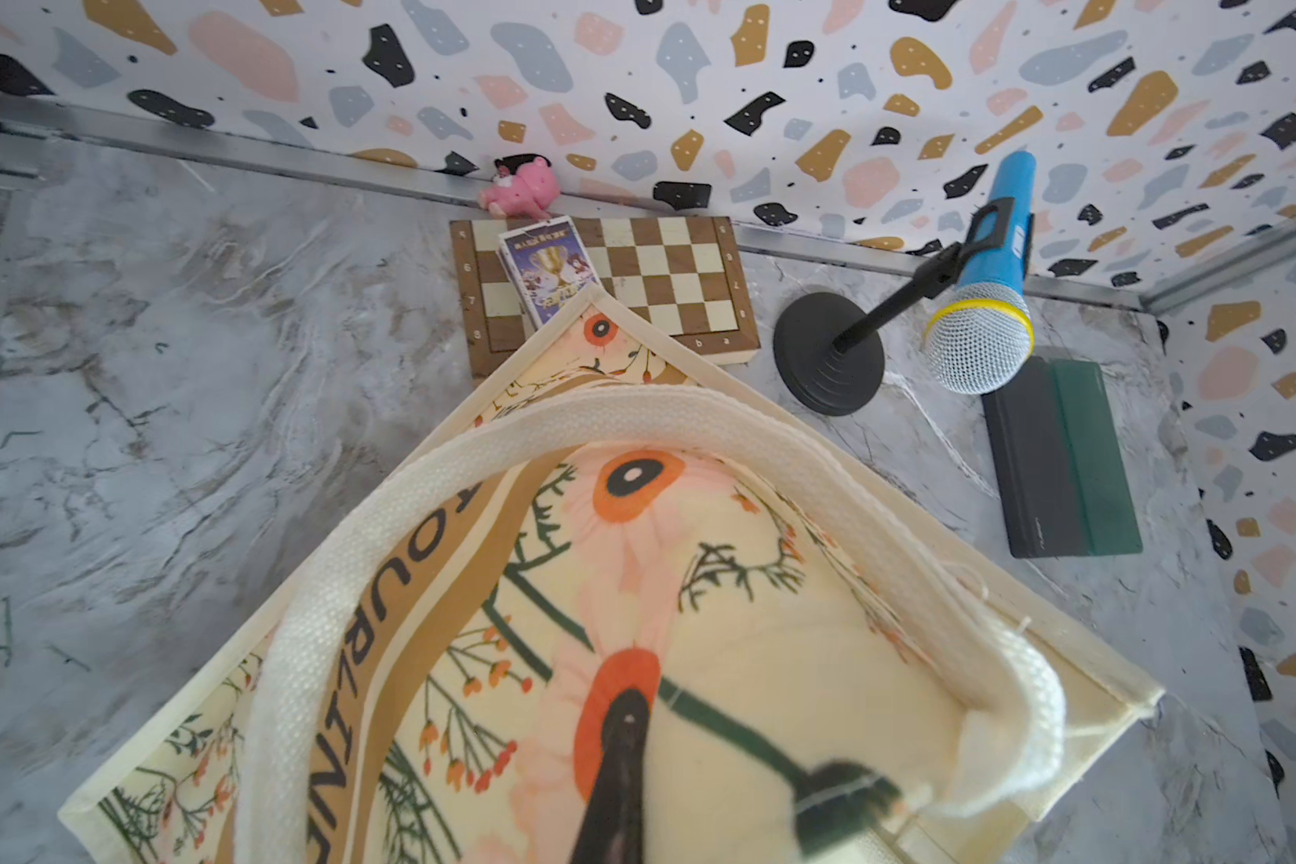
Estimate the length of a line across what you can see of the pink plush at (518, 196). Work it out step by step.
Actual span: about 6.4 cm
Edge pixels: (483, 208), (558, 183)
Span in the image = sqrt((558 - 483)^2 + (208 - 183)^2) = 79 px
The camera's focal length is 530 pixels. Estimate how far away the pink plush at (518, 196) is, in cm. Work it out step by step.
Distance from the camera = focal length * actual span / span in the image = 530 * 6.4 / 79 = 42.9 cm
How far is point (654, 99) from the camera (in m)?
0.40
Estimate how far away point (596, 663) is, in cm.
11.0
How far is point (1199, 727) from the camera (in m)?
0.55
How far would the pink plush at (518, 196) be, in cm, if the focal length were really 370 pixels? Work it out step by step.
Distance from the camera = focal length * actual span / span in the image = 370 * 6.4 / 79 = 30.0 cm
